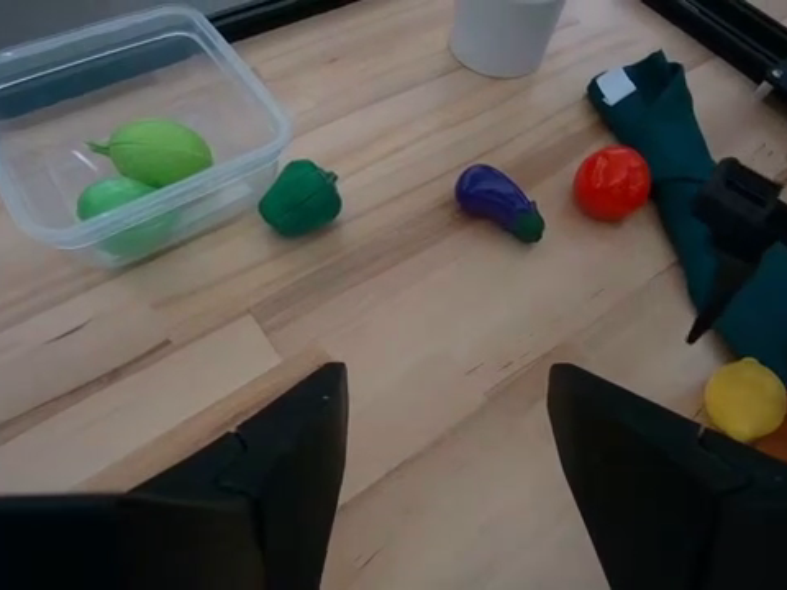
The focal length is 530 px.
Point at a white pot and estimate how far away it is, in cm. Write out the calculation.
Position in the image: (502, 27)
Edges: (451, 38), (550, 38)
Size in the image = 550 − 451 = 99 px
Physical size ≈ 8.9 cm
Depth = focal length × physical size ÷ size in the image = 530 × 8.9 ÷ 99 = 47.6 cm
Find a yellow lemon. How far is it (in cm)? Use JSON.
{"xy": [746, 395], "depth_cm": 31.8}
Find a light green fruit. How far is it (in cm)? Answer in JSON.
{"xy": [156, 149], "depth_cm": 35.2}
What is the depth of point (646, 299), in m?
0.390
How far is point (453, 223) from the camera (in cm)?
40.6
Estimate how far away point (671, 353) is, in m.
0.370
